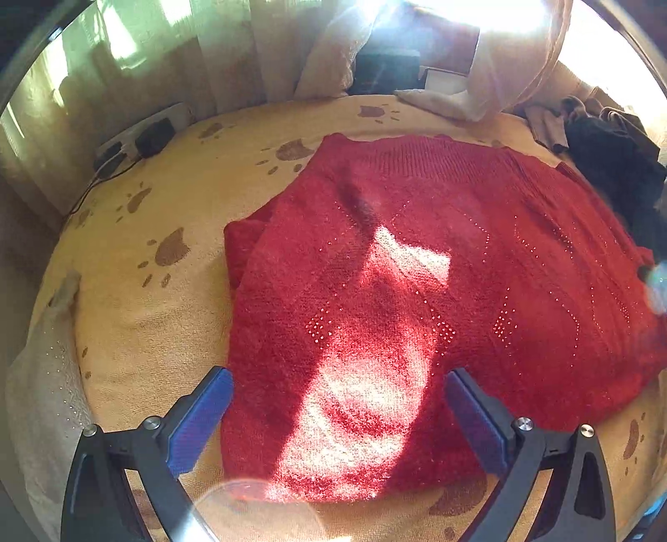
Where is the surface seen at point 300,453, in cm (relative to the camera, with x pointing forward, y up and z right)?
(10.4, -7.6, -1.7)

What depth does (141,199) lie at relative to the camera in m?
0.24

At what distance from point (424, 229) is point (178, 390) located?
7.99 inches

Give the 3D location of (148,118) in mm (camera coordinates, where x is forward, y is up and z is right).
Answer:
(278, 306, -328)

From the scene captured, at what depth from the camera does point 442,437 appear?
0.343 ft

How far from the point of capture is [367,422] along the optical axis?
0.11 metres

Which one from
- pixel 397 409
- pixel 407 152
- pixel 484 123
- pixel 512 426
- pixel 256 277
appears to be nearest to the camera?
pixel 512 426

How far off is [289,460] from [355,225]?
14.3 centimetres

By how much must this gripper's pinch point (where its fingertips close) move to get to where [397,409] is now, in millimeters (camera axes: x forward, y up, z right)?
(-19, -21, 30)

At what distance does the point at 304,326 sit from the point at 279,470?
75mm

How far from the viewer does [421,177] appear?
196 mm

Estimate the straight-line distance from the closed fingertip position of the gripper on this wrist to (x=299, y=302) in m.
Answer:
0.04

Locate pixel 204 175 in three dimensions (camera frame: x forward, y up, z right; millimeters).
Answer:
(243, 134, -150)

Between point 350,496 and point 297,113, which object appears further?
point 297,113

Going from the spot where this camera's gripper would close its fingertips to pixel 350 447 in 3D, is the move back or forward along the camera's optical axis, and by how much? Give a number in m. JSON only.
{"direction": "back", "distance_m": 0.024}

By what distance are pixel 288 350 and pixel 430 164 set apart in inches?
7.94

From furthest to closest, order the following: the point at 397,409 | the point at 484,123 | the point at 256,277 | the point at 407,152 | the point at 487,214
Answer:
the point at 484,123 → the point at 407,152 → the point at 487,214 → the point at 256,277 → the point at 397,409

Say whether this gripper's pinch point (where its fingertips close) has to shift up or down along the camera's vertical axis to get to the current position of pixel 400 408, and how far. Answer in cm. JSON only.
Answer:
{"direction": "down", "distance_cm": 2.0}

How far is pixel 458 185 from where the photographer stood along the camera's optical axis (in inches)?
7.58

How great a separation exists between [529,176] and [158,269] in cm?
38.6

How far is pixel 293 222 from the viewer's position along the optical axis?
0.17 metres

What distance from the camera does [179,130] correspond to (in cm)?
31.9

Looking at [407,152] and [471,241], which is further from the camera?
[407,152]

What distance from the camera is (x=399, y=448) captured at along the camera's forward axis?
105mm

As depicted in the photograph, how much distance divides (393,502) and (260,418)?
0.09m

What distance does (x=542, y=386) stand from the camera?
110mm
